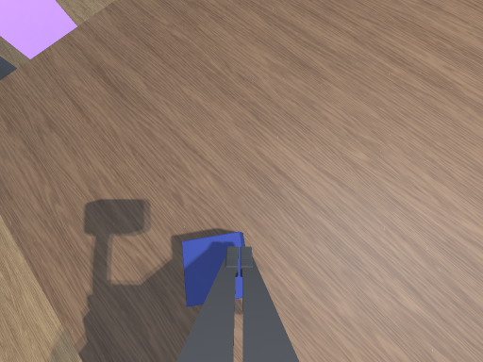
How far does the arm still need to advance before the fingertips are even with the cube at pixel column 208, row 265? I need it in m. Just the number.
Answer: 0.012
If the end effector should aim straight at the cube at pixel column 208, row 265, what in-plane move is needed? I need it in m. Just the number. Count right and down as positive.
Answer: -0.026, +0.027
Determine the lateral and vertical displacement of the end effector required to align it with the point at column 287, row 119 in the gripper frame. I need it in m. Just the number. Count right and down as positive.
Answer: +0.060, -0.069
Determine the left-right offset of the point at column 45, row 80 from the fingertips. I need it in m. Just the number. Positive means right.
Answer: -0.290
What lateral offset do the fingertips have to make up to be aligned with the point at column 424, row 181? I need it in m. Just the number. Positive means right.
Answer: +0.203
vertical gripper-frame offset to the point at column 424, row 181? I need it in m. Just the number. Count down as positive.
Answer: -0.012
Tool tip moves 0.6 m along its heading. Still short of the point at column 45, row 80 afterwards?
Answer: No
